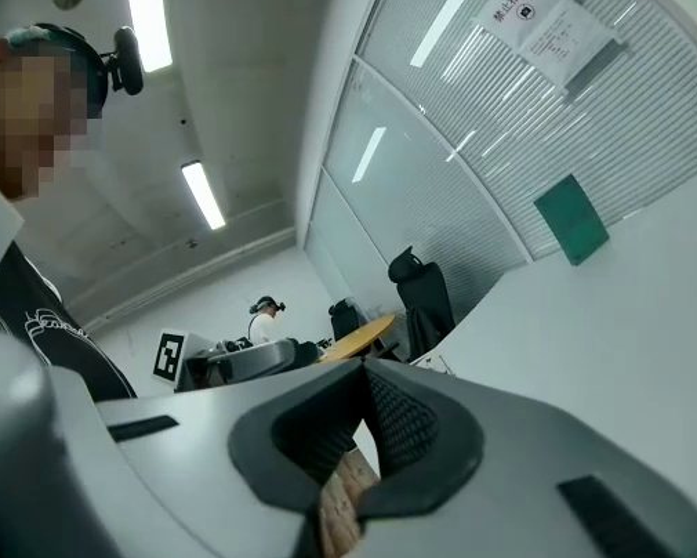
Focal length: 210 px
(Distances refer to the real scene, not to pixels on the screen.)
dist pixel (300,359) to pixel (427,199): 4.0 feet
3D dist pixel (399,340) to pixel (243,118): 11.3 feet
depth to pixel (501,223): 2.7 feet
pixel (300,359) observed depth: 0.7 feet
pixel (387,278) depth: 6.6 feet
farther of pixel (427,199) and pixel (398,300): pixel (398,300)
depth reading for pixel (399,340): 7.9 feet
range to pixel (243,118): 7.0 feet
